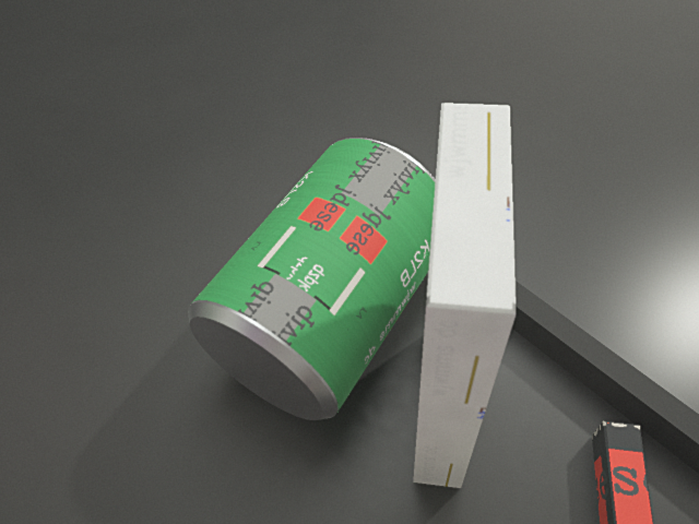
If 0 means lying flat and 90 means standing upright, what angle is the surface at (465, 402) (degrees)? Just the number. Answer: 90
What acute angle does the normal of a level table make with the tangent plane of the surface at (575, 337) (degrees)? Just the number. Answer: 90
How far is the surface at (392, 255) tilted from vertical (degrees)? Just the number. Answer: 38
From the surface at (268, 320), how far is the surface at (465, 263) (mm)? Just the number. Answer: 94
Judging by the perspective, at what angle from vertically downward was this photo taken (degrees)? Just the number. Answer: 36
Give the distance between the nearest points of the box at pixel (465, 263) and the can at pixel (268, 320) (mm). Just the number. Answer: 6
